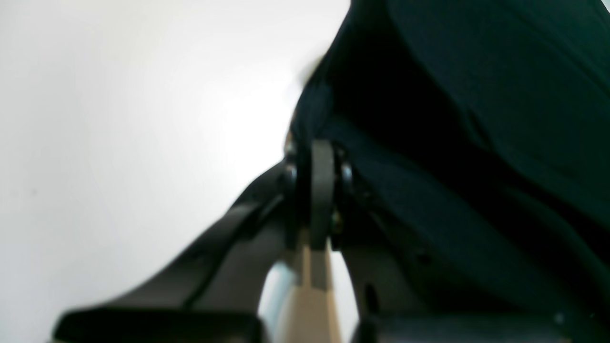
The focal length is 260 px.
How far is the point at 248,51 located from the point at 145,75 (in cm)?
5.3

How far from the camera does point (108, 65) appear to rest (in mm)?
122

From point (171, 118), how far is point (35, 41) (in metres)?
0.073

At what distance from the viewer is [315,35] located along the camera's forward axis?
0.506ft

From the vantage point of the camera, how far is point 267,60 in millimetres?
142

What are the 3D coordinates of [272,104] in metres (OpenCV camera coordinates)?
(-0.020, -0.036, 0.135)

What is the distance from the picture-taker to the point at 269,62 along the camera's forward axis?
5.58 inches

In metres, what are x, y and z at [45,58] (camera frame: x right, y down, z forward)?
(-0.122, -0.053, 0.116)

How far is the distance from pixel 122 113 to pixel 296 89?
3.29 inches

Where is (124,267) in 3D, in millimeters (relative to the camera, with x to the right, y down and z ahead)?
(-73, 37, 101)

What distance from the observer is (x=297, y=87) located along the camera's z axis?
0.142m

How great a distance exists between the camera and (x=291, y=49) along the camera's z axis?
0.148 m

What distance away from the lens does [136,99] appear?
0.120m

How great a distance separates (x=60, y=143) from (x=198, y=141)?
0.055 meters

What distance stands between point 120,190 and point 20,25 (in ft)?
0.315

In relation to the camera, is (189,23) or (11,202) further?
(189,23)

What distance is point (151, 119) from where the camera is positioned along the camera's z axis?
0.119 metres

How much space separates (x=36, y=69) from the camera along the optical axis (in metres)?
0.114

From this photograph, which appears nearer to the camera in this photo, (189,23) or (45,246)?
(45,246)

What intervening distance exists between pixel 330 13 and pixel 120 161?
0.475ft
